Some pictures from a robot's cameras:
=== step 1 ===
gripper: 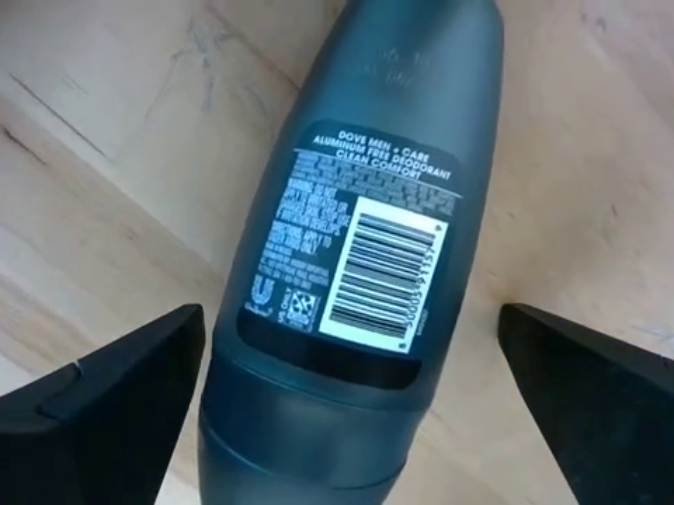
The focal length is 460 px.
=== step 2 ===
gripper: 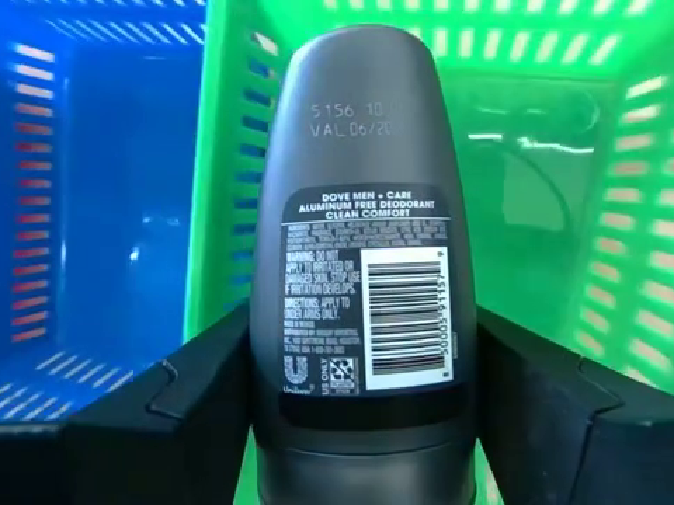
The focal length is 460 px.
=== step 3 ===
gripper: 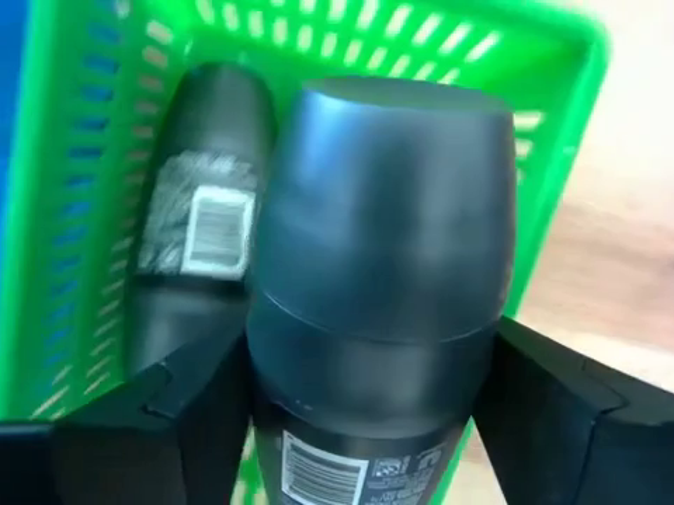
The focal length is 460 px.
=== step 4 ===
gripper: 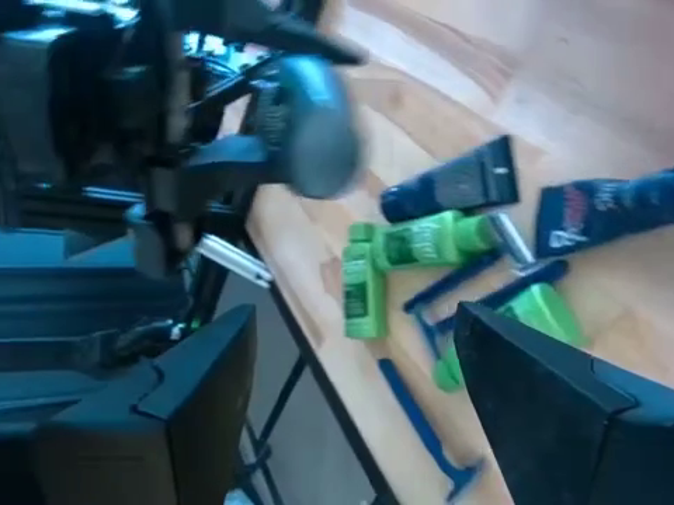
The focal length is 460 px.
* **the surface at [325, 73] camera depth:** 16.7 centimetres.
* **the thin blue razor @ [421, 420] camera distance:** 33.8 centimetres.
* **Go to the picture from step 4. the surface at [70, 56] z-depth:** 16.7 centimetres.
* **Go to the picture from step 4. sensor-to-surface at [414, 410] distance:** 34.3 centimetres.
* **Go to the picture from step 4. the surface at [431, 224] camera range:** 31.2 centimetres.
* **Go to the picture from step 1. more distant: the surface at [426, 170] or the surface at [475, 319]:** The surface at [475, 319].
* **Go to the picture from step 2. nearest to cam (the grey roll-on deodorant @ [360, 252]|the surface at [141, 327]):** The grey roll-on deodorant @ [360, 252].
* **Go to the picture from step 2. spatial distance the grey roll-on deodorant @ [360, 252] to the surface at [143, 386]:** 3.9 centimetres.
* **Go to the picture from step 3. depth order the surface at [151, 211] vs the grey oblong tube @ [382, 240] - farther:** The surface at [151, 211].
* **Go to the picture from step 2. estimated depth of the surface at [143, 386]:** 6.6 centimetres.
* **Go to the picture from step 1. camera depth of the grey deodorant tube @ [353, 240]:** 7.2 centimetres.
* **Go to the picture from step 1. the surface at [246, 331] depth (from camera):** 7.6 centimetres.
